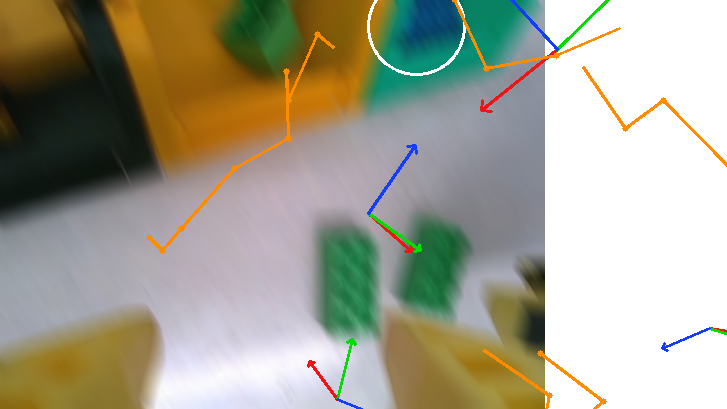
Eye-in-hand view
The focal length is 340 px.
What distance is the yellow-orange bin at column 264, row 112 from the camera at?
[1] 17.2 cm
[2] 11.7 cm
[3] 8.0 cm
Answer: 1
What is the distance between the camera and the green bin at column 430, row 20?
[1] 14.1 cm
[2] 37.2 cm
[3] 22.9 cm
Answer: 3
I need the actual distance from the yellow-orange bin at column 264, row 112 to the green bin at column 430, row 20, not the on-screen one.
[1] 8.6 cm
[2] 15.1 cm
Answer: 2
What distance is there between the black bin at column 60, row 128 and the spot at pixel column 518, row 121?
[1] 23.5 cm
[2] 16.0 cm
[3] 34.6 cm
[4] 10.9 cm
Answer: 3
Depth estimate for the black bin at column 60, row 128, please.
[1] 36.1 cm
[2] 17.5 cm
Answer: 2
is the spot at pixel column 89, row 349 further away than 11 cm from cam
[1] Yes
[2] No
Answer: 2
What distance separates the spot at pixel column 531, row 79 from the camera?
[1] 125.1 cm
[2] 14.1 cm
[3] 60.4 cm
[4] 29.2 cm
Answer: 4
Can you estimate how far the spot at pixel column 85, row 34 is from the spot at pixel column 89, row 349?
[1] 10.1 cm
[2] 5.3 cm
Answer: 1
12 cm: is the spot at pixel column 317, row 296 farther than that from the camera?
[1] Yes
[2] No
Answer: 1
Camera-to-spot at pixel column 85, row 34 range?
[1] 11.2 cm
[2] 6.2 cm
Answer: 1
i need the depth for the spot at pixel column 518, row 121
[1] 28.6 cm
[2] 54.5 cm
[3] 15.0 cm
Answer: 1
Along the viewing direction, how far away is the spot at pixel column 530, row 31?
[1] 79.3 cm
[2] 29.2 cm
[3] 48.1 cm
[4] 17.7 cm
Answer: 2
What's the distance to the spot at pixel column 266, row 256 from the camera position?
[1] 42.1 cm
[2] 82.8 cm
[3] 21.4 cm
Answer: 3
